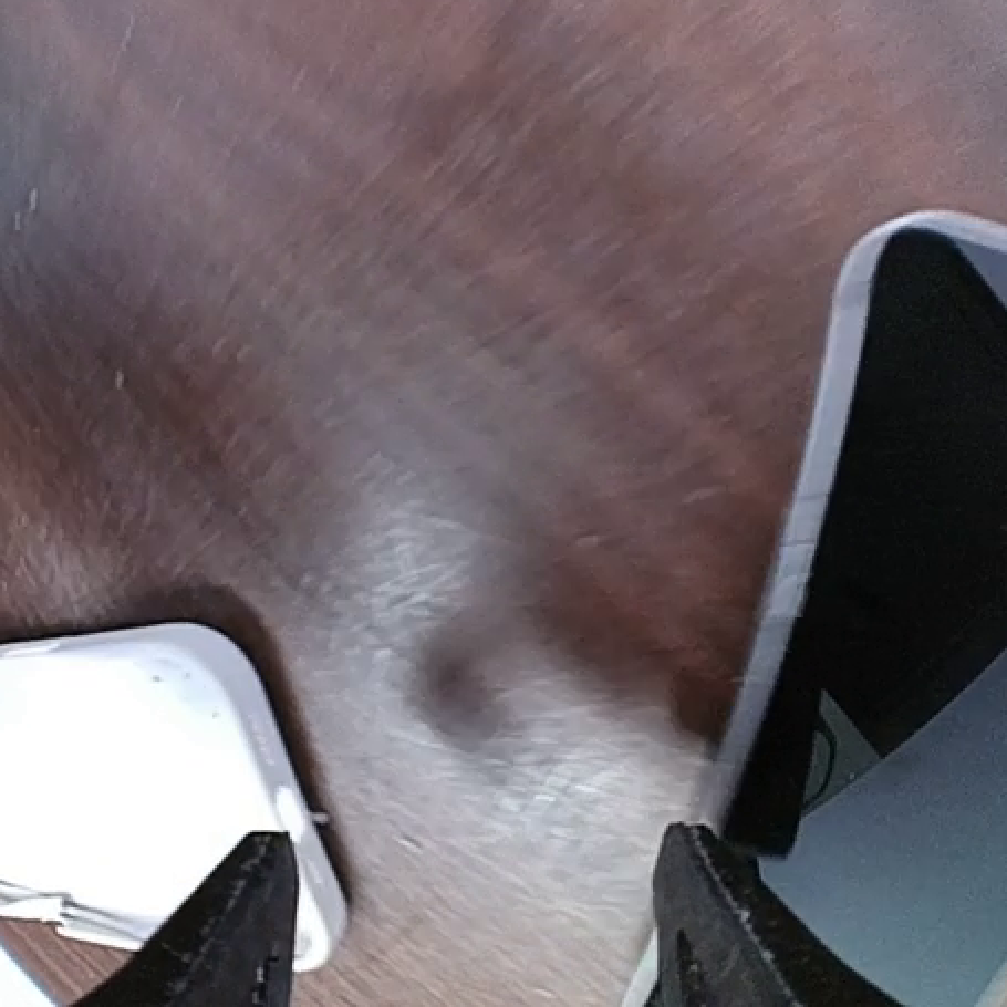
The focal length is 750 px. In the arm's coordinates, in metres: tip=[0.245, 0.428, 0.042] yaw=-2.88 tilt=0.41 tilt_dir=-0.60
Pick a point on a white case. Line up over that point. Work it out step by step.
White case: pixel (94, 769)
Spot straight below the gripper: (515, 786)
Error right in the image ≈ -0.093 m
Error up in the image ≈ -0.014 m (measured parallel to the ground, though from here the point appears above the landing spot)
Image right, in the arm's axes = (cos(yaw), sin(yaw)) = (cos(-2.88), sin(-2.88)) = (-0.966, -0.259)
Image up, in the arm's axes = (-sin(yaw), cos(yaw)) = (0.259, -0.966)
Move = error right * image right + error up * image up = -0.093 * (-0.966, -0.259) + (-0.014) * (0.259, -0.966) = (0.086, 0.038) m
Goal = tip + move = (0.245, 0.428) + (0.086, 0.038) = (0.331, 0.466) m
Length of the move = sqrt(0.086^2 + 0.038^2) = 0.094 m
Lined up already (within 0.02 m)? 0.094 >= 0.02, so no
